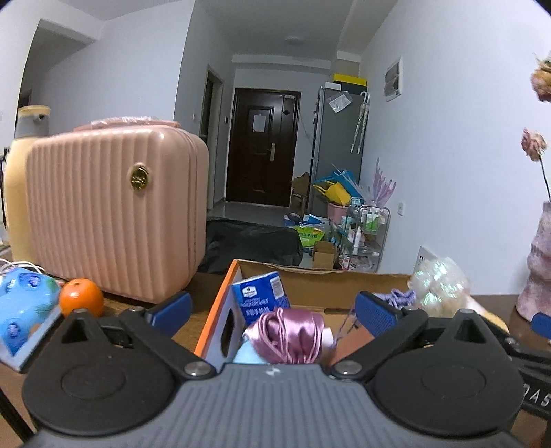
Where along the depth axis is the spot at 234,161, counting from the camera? Roughly 4.54 m
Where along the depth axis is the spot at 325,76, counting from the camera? Roughly 3.93 m
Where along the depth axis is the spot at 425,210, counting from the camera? Roughly 1.29 m
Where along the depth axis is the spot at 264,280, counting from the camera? Roughly 0.26 m
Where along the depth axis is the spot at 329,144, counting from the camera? Roughly 2.70 m
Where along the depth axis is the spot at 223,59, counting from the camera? Roughly 3.31 m
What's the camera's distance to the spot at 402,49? Roughly 1.49 m
